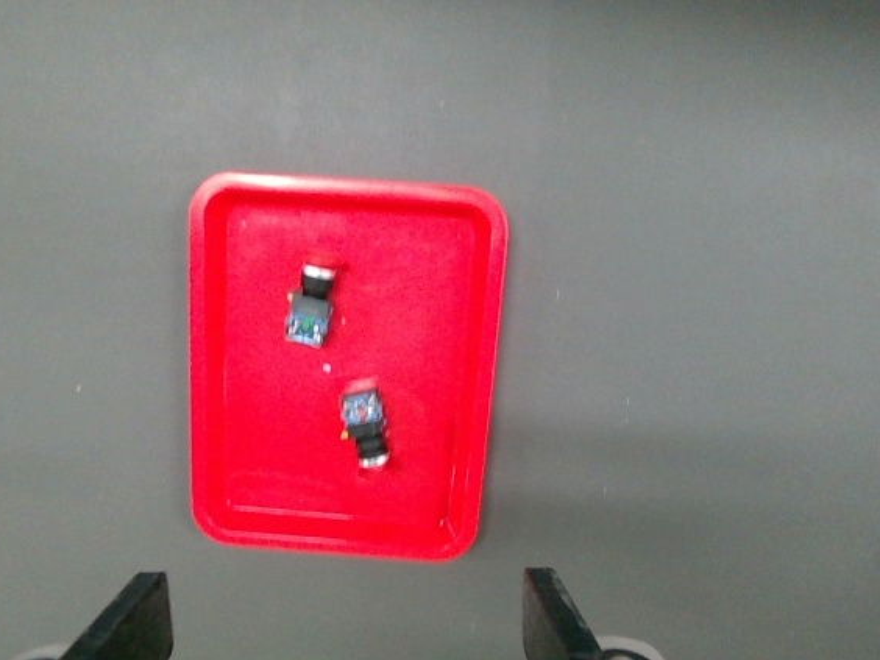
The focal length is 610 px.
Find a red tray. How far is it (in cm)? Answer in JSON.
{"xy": [415, 250], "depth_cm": 52.5}
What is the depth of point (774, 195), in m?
0.504
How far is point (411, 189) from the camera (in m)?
0.501
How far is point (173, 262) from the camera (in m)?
0.539
